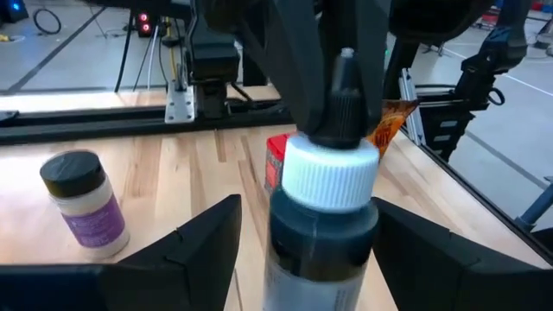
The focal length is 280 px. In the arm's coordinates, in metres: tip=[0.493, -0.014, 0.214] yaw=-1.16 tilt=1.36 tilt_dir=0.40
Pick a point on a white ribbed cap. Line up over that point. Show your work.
White ribbed cap: pixel (329, 178)
Going straight down, the gripper lands at: (304, 207)
Error right in the image ≈ 0.002 m
Error up in the image ≈ -0.020 m (measured in the arm's xy plane; from this camera angle, the point appears above the landing spot)
Image right, in the arm's axes = (cos(yaw), sin(yaw)) = (cos(-1.16), sin(-1.16)) = (0.399, -0.917)
Image up, in the arm's axes = (-sin(yaw), cos(yaw)) = (0.917, 0.399)
Move = error right × image right + error up × image up = 0.002 × (0.399, -0.917) + (-0.020) × (0.917, 0.399) = (-0.018, -0.010) m
Target = tip + move = (0.493, -0.014) + (-0.018, -0.010) = (0.475, -0.024) m
Length of the move = √((-0.018)² + (-0.010)²) = 0.021 m
Lined up before the move (within 0.02 m)? 0.021 ≥ 0.02, so no
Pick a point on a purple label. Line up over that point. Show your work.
Purple label: pixel (97, 225)
Going straight down, the gripper lands at: (304, 207)
Error right in the image ≈ -0.181 m
Error up in the image ≈ 0.110 m (measured in the arm's xy plane; from this camera angle, the point appears below the landing spot)
Image right, in the arm's axes = (cos(yaw), sin(yaw)) = (cos(-1.16), sin(-1.16)) = (0.399, -0.917)
Image up, in the arm's axes = (-sin(yaw), cos(yaw)) = (0.917, 0.399)
Move = error right × image right + error up × image up = -0.181 × (0.399, -0.917) + 0.110 × (0.917, 0.399) = (0.029, 0.210) m
Target = tip + move = (0.493, -0.014) + (0.029, 0.210) = (0.522, 0.196) m
Length of the move = √(0.029² + 0.210²) = 0.212 m
Lined up before the move (within 0.02 m)? 0.212 ≥ 0.02, so no
